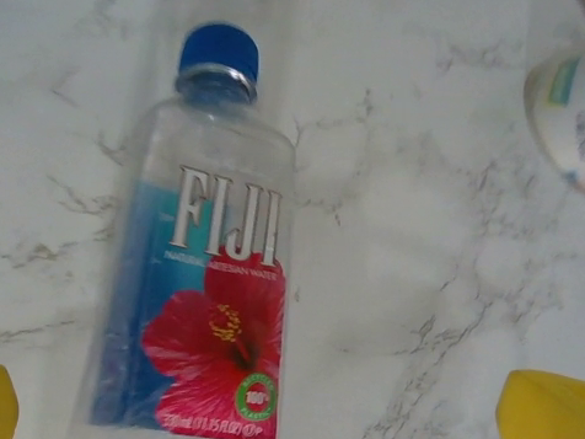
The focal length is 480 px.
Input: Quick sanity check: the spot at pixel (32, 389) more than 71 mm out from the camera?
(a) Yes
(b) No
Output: (a) Yes
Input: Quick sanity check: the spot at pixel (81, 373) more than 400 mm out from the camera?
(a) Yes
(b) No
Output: (b) No
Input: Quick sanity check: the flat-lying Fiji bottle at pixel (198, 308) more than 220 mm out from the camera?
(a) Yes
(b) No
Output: (b) No
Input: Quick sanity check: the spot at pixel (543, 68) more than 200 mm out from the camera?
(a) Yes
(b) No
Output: (a) Yes
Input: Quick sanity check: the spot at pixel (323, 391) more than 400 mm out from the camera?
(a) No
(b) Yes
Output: (a) No
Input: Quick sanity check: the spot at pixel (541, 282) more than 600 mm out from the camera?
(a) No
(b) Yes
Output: (a) No
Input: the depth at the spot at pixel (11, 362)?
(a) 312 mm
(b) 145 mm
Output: (b) 145 mm
